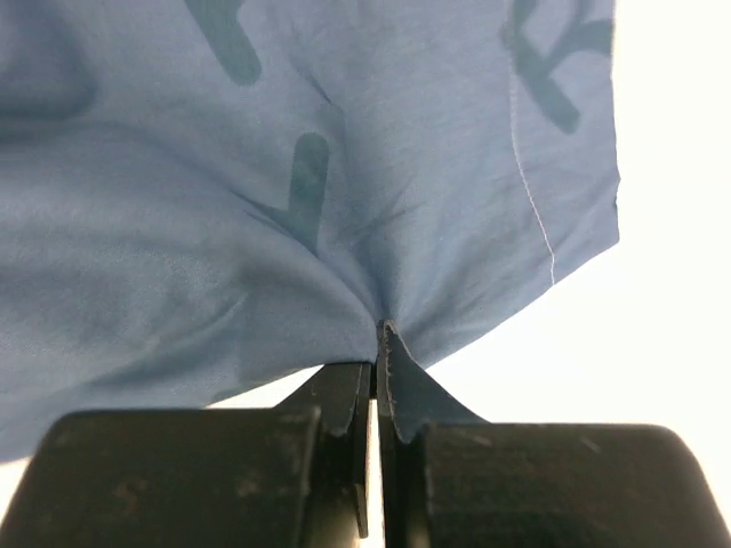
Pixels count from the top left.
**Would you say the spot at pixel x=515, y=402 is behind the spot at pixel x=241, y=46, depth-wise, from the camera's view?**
Yes

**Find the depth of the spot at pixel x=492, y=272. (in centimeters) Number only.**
18.4

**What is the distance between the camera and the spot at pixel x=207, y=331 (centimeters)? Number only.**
15.0

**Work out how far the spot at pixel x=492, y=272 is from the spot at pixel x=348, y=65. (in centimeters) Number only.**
9.7

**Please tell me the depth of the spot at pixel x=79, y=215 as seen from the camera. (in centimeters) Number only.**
12.4

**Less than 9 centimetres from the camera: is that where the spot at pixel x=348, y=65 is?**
No

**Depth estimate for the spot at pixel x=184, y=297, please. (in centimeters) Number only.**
14.4

